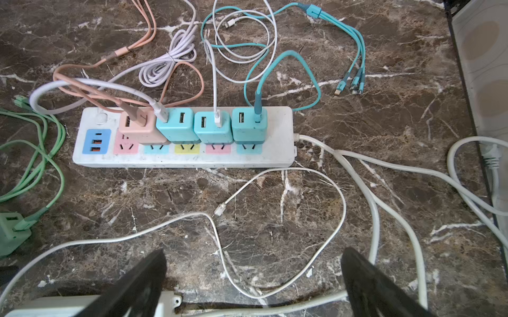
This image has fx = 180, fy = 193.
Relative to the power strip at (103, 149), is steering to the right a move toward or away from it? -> Away from
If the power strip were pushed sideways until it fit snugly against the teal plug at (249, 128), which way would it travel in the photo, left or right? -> Right
